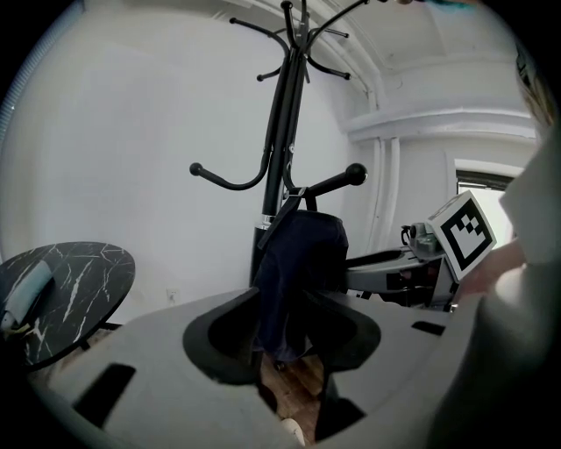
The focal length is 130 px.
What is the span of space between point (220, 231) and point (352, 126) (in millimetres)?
1665

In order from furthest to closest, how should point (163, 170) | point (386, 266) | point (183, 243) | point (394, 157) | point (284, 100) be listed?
1. point (394, 157)
2. point (183, 243)
3. point (163, 170)
4. point (284, 100)
5. point (386, 266)

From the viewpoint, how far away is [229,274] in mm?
835

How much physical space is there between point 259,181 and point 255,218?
68.5cm

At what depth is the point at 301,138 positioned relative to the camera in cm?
96.2

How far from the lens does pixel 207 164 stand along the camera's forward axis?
0.651 metres

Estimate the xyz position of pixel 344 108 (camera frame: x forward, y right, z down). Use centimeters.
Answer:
(121.8, 77.7, -140.5)

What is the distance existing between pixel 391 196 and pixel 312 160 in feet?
2.860

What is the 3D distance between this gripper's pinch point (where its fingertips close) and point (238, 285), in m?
0.924

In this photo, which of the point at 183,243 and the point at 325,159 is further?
the point at 325,159

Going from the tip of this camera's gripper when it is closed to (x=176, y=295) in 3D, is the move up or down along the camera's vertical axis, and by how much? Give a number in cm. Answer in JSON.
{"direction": "down", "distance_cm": 41.4}

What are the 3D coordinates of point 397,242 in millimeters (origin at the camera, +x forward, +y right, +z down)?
(1072, 1168, 193)

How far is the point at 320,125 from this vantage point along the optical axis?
1051 mm

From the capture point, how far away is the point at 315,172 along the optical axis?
43.31 inches

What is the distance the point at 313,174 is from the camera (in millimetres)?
1093

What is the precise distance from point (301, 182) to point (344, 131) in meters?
0.976

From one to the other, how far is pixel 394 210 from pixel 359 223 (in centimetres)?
40.2

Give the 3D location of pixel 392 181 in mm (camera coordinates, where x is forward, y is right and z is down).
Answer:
(1073, 1120, -427)

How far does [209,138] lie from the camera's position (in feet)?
2.042

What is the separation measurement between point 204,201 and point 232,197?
16.6 centimetres

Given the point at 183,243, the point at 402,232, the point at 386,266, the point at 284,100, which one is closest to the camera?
the point at 386,266

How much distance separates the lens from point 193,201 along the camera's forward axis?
0.650m

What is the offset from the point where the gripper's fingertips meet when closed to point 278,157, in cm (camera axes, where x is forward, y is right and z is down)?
(8.0, -1.2, -15.4)

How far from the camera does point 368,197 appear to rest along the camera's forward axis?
131.0 centimetres

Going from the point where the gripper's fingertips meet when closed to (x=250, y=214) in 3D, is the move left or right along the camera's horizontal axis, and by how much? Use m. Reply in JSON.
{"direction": "left", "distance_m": 0.211}

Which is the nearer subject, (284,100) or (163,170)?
(284,100)

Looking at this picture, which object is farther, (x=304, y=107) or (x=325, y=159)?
(x=325, y=159)
